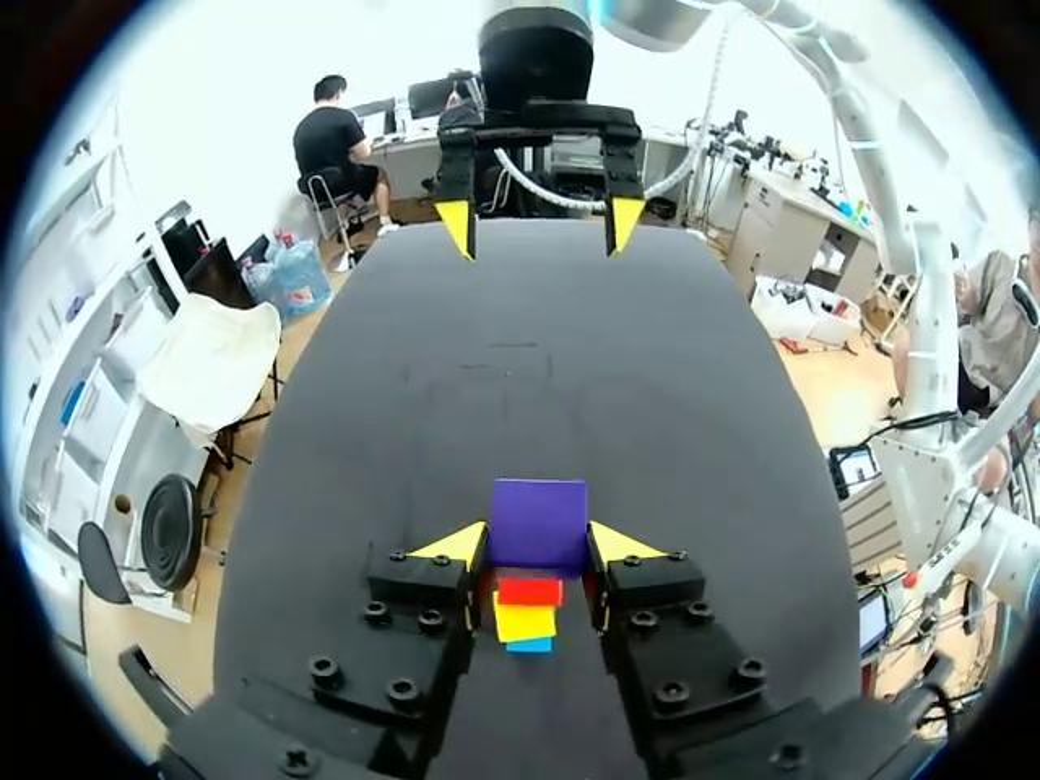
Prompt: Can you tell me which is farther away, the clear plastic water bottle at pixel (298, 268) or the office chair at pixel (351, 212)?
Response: office chair

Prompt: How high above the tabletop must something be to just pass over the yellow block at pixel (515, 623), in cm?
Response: 9.0

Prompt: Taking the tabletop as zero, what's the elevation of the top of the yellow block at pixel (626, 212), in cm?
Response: 21.3

